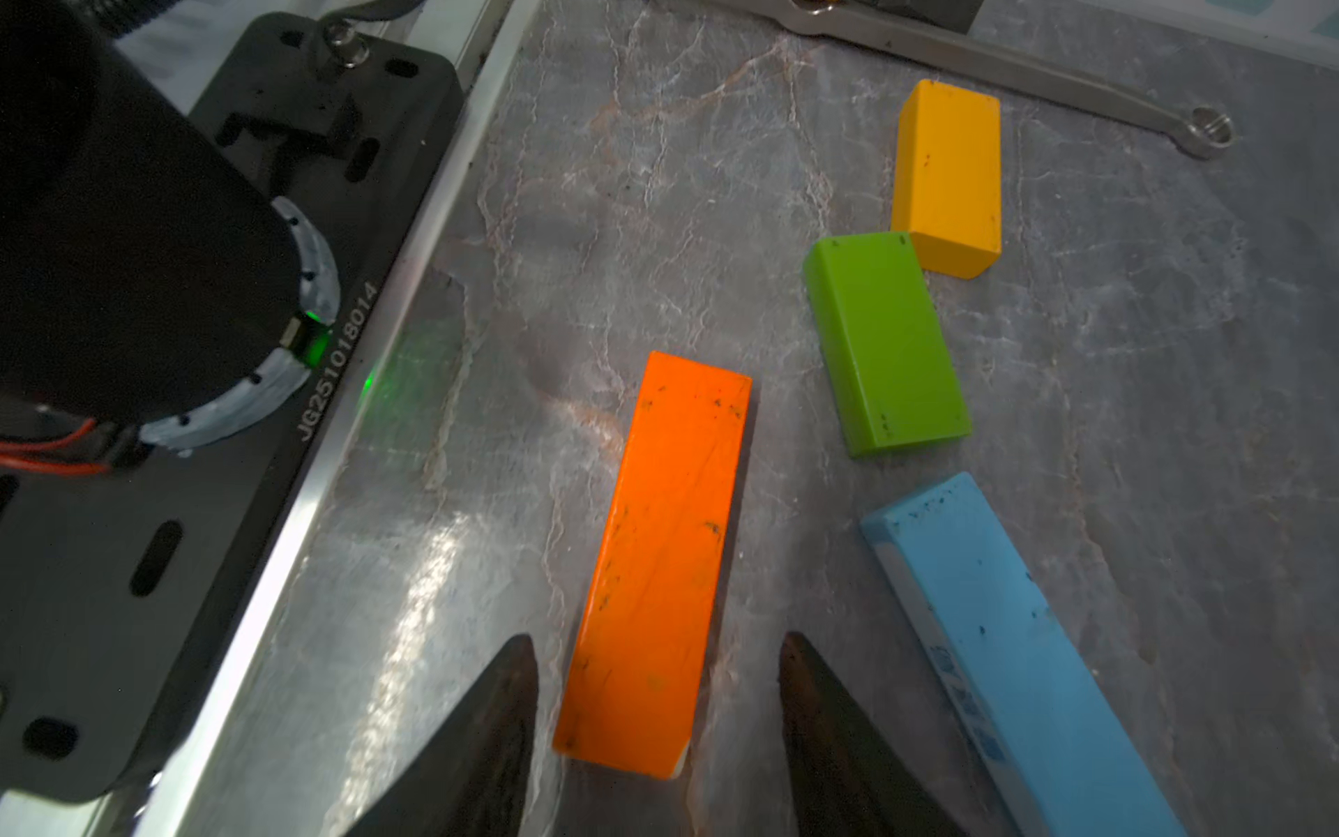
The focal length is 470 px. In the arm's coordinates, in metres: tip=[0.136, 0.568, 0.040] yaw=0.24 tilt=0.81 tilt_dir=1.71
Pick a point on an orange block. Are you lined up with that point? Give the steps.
Orange block: pixel (673, 552)
Going straight down, the gripper lands at: (656, 664)
Error right in the picture ≈ 0.004 m
Error up in the picture ≈ 0.023 m
Picture right, in the arm's axes = (cos(yaw), sin(yaw)) = (cos(0.24), sin(0.24)) = (0.971, 0.238)
Picture up, in the arm's axes = (-sin(yaw), cos(yaw)) = (-0.238, 0.971)
Move = error right × picture right + error up × picture up = 0.004 × (0.971, 0.238) + 0.023 × (-0.238, 0.971) = (-0.002, 0.023) m
Goal = tip + move = (0.136, 0.568) + (-0.002, 0.023) = (0.134, 0.591) m
Length of the move = √((-0.002)² + 0.023²) = 0.023 m
Lined up (within 0.02 m)? 0.023 ≥ 0.02, so no
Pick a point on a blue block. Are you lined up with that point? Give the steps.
Blue block: pixel (1015, 653)
Going straight down, the gripper lands at: (656, 664)
Error right in the picture ≈ 0.087 m
Error up in the picture ≈ 0.001 m
Picture right, in the arm's axes = (cos(yaw), sin(yaw)) = (cos(0.24), sin(0.24)) = (0.971, 0.238)
Picture up, in the arm's axes = (-sin(yaw), cos(yaw)) = (-0.238, 0.971)
Move = error right × picture right + error up × picture up = 0.087 × (0.971, 0.238) + 0.001 × (-0.238, 0.971) = (0.084, 0.022) m
Goal = tip + move = (0.136, 0.568) + (0.084, 0.022) = (0.220, 0.590) m
Length of the move = √(0.084² + 0.022²) = 0.087 m
Lined up (within 0.02 m)? 0.087 ≥ 0.02, so no
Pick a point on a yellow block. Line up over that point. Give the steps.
Yellow block: pixel (948, 168)
Going straight down, the gripper lands at: (656, 664)
Error right in the picture ≈ 0.092 m
Error up in the picture ≈ 0.134 m
Picture right, in the arm's axes = (cos(yaw), sin(yaw)) = (cos(0.24), sin(0.24)) = (0.971, 0.238)
Picture up, in the arm's axes = (-sin(yaw), cos(yaw)) = (-0.238, 0.971)
Move = error right × picture right + error up × picture up = 0.092 × (0.971, 0.238) + 0.134 × (-0.238, 0.971) = (0.057, 0.152) m
Goal = tip + move = (0.136, 0.568) + (0.057, 0.152) = (0.193, 0.720) m
Length of the move = √(0.057² + 0.152²) = 0.162 m
Already lined up (within 0.02 m)? 0.162 ≥ 0.02, so no
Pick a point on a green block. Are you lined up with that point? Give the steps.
Green block: pixel (885, 340)
Going straight down, the gripper lands at: (656, 664)
Error right in the picture ≈ 0.064 m
Error up in the picture ≈ 0.076 m
Picture right, in the arm's axes = (cos(yaw), sin(yaw)) = (cos(0.24), sin(0.24)) = (0.971, 0.238)
Picture up, in the arm's axes = (-sin(yaw), cos(yaw)) = (-0.238, 0.971)
Move = error right × picture right + error up × picture up = 0.064 × (0.971, 0.238) + 0.076 × (-0.238, 0.971) = (0.044, 0.089) m
Goal = tip + move = (0.136, 0.568) + (0.044, 0.089) = (0.180, 0.657) m
Length of the move = √(0.044² + 0.089²) = 0.099 m
Lined up (within 0.02 m)? 0.099 ≥ 0.02, so no
